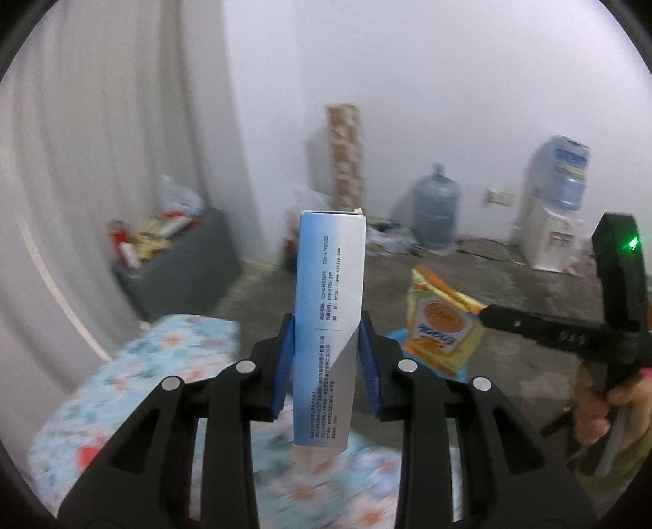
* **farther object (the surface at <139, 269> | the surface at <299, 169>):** The surface at <299, 169>.
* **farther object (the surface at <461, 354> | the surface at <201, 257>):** The surface at <201, 257>.
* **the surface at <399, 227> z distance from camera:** 1.42 meters.
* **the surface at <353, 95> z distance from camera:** 1.20 meters.
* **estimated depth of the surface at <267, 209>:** 1.27 meters.
